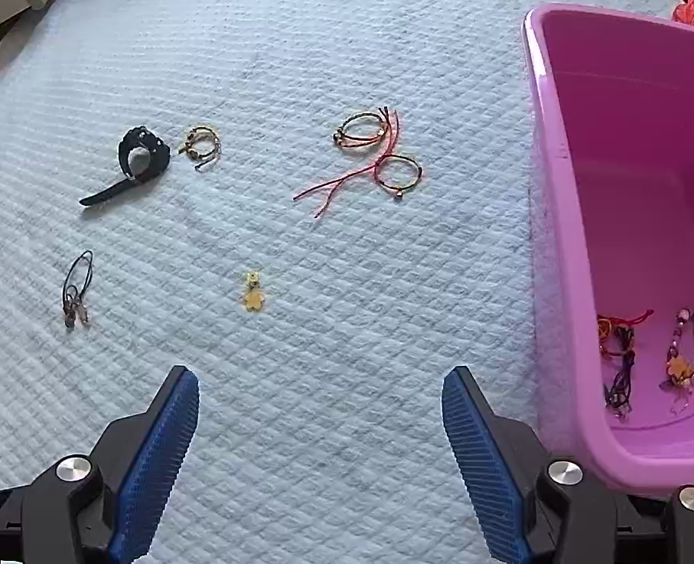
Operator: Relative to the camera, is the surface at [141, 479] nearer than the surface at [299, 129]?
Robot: yes
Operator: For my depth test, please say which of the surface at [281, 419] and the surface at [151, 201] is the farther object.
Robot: the surface at [151, 201]
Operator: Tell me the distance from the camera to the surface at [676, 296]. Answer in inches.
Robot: 15 inches
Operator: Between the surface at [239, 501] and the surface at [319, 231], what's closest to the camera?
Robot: the surface at [239, 501]
